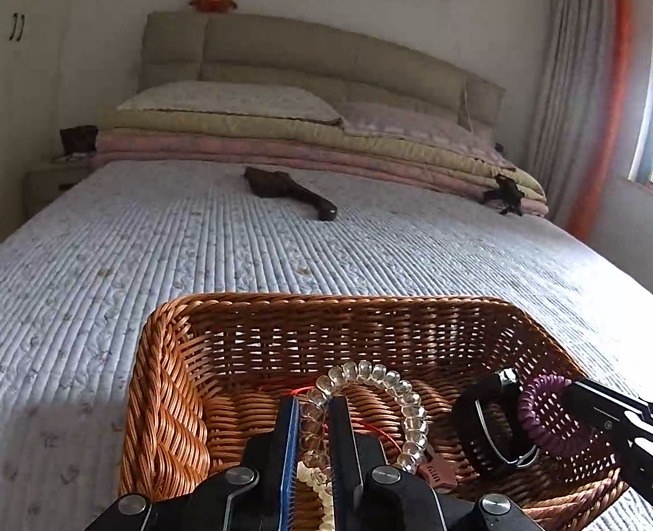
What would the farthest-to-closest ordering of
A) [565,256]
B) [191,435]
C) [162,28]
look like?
[162,28] > [565,256] > [191,435]

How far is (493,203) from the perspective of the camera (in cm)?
123.1

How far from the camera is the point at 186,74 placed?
1308mm

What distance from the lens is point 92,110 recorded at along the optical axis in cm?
136.3

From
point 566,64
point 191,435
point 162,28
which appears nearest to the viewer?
point 191,435

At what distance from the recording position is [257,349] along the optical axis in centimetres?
21.5

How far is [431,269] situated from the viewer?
49.1cm

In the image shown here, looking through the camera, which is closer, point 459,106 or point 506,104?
point 459,106

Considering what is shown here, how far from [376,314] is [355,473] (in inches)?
6.61

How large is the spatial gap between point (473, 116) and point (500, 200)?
796mm

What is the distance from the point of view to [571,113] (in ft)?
5.356

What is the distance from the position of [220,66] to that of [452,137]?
1.012m

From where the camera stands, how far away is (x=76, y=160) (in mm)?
1241

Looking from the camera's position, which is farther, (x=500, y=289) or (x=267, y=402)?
(x=500, y=289)

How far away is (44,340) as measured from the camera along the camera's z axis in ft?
0.706

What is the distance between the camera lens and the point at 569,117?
5.419ft

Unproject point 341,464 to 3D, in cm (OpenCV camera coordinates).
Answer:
(0.4, 4.8, 7.7)

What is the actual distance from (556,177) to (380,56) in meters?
1.264

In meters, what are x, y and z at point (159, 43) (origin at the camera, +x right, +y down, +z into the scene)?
(-0.719, -1.020, 1.221)

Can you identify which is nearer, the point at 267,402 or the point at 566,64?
the point at 267,402

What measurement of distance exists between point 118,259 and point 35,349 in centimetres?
16.9

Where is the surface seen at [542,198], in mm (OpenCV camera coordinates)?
(953, -326, 1344)

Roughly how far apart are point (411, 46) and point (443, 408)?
6.361 ft
